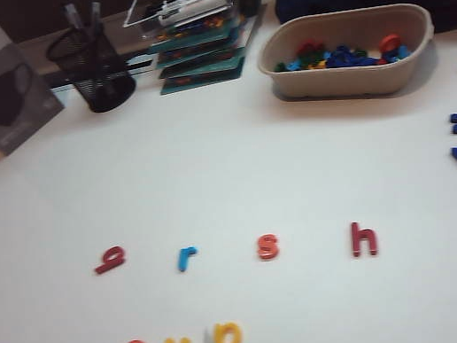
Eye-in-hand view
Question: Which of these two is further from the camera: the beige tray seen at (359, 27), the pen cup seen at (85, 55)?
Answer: the pen cup

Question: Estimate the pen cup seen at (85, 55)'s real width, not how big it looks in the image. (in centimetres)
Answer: I'd say 8.0 centimetres.

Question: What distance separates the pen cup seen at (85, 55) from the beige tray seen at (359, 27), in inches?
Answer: 14.6 inches

